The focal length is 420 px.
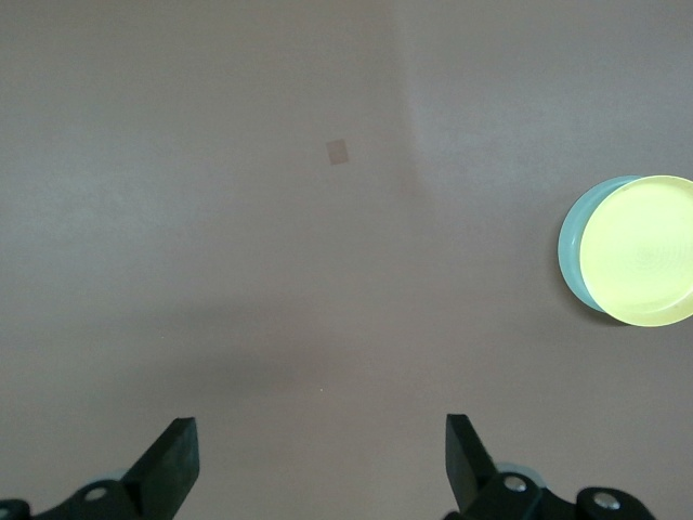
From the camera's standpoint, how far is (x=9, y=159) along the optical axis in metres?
0.55

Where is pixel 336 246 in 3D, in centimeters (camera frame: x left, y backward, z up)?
(1.8, -55.0, 2.4)

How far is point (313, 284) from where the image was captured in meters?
0.56

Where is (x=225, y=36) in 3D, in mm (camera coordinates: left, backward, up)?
(157, -526, 288)

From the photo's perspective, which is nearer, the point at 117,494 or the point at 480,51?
the point at 117,494

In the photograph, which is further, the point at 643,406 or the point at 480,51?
the point at 643,406

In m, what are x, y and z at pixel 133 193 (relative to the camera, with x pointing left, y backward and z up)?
(0.285, -0.551, 0.094)

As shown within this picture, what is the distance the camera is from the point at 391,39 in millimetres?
521

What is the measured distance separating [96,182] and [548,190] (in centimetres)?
59.0

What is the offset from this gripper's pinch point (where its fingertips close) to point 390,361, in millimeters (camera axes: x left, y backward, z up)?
(-65, -400, -68)

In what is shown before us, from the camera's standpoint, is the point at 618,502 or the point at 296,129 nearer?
the point at 618,502

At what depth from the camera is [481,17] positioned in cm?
51.5

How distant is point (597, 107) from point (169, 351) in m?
0.64

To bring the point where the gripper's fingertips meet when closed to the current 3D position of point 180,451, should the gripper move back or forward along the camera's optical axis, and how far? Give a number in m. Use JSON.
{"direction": "back", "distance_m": 0.029}

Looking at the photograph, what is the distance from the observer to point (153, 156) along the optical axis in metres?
0.55

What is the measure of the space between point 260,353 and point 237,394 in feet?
0.22

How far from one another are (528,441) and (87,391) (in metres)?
0.62

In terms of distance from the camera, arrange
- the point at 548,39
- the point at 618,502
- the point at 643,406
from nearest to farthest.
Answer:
the point at 618,502 < the point at 548,39 < the point at 643,406

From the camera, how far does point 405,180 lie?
1.768 ft

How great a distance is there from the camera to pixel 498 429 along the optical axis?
22.47 inches

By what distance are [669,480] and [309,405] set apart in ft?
1.66

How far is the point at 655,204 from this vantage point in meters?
0.52

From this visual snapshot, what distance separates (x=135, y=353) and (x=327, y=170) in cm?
36.2

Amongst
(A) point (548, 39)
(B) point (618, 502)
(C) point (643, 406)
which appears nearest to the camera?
(B) point (618, 502)

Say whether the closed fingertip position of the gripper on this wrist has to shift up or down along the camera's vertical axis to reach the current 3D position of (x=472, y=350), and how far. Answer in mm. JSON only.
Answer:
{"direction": "down", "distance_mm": 52}

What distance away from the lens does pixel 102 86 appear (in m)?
0.54

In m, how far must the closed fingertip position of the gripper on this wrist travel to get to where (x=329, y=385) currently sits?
0.42
